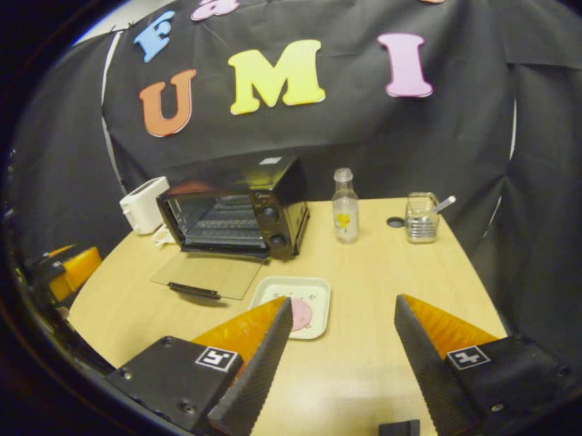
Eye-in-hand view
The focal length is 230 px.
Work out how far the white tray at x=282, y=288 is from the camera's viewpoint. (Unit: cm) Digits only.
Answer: 44.4
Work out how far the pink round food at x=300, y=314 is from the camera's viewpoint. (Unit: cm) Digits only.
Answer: 37.4
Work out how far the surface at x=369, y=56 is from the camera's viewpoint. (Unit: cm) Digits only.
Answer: 56.4
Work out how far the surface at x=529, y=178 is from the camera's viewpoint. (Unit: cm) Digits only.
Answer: 47.0
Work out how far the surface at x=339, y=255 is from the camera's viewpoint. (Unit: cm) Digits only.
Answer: 50.2
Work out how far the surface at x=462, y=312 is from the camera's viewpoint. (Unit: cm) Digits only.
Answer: 27.7
